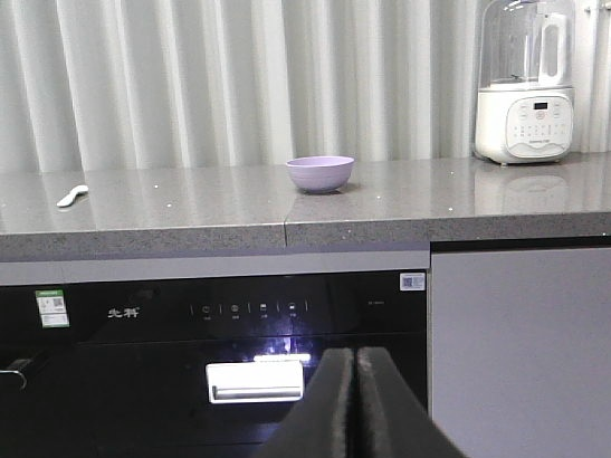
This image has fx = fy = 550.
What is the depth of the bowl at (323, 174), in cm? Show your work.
True size ≈ 11.4 cm
Endpoints: (289, 174), (350, 174)
Apparent size = 350 - 289 = 61 px
Depth = focal length * true size / apparent size = 550 * 11.4 / 61 = 102.8 cm
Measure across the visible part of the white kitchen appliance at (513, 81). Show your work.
True size ≈ 22.3 cm
Endpoints: (480, 81), (570, 82)
Apparent size = sqrt((570 - 480)^2 + (82 - 81)^2) = 90 px
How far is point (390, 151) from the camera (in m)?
1.465
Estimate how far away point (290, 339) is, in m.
0.924
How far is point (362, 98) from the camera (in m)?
1.440
